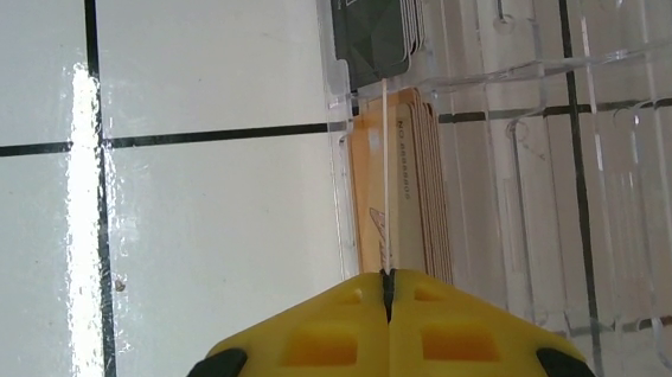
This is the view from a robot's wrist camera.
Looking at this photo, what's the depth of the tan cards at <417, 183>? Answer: 140 millimetres
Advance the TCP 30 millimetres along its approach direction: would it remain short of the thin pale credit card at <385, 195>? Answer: yes
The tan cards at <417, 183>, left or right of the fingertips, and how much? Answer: right: 9 millimetres
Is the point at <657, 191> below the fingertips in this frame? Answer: no
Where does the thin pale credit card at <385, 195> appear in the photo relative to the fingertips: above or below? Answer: above
